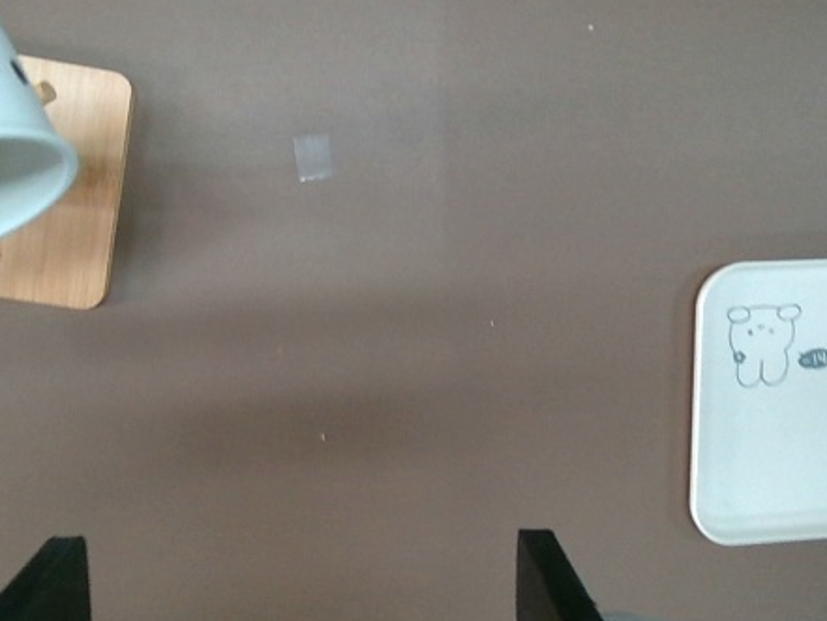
Question: Sorting the image centre and the wooden block at pixel <53, 261> by x descending, which comes first, the object or the centre?
a: the object b: the centre
Answer: b

Question: Are both of these false from the camera's view: 'the wooden block at pixel <53, 261> is left of the gripper' and 'the gripper is right of the wooden block at pixel <53, 261>'?
a: yes b: no
Answer: b

